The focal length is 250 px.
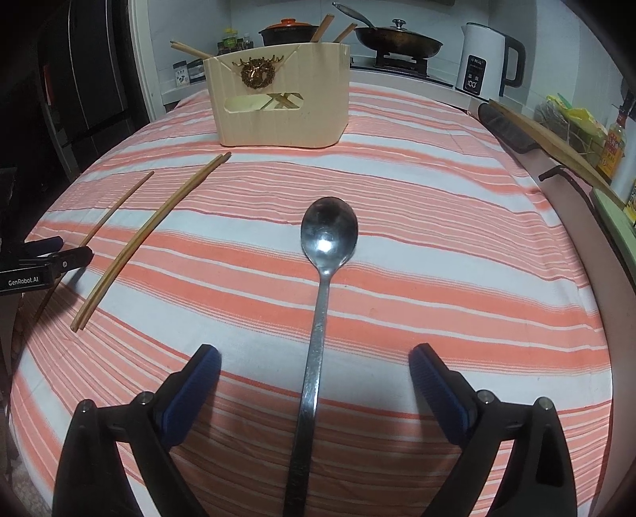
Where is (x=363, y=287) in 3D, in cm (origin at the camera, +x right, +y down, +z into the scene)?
(2.8, 0.7, 13.5)

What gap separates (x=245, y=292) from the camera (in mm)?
135

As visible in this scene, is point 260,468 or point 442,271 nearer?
point 260,468

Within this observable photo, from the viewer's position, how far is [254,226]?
6.66 inches

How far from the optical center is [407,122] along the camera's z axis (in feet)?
1.03

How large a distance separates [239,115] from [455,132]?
33.2 cm

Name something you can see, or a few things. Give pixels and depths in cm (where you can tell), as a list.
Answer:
- steel spoon [322,278]: 13.9 cm
- wooden board [552,139]
- single chopstick [115,207]: 20.7 cm
- white kettle [482,59]
- cream utensil holder [282,95]: 20.5 cm

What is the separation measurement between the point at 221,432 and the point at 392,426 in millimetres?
77

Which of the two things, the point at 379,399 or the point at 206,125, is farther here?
the point at 206,125

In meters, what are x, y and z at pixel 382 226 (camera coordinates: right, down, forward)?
(0.048, -0.034, 0.164)

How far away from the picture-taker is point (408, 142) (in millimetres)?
258

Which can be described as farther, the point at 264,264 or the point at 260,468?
the point at 264,264

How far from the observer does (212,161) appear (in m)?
0.23

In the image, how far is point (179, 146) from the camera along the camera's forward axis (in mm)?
292

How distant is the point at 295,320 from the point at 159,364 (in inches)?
3.17

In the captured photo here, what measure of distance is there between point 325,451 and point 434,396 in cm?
5.1

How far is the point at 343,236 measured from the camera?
13.9 cm

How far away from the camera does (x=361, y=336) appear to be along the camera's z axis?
0.387 ft
